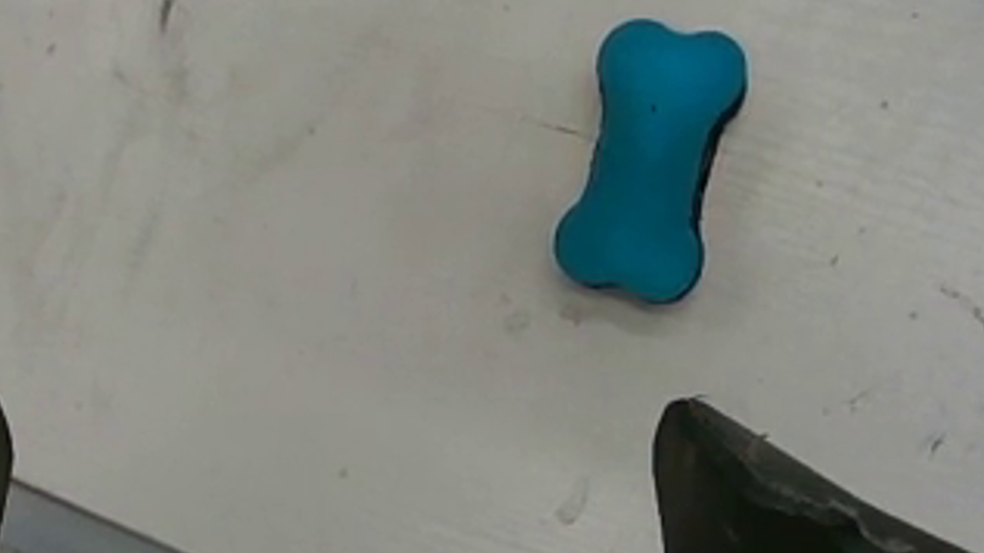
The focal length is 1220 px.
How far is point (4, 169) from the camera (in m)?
0.401
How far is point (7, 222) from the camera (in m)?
0.400
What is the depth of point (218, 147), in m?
0.380
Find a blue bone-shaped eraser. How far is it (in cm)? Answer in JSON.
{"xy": [650, 159], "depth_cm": 32.2}
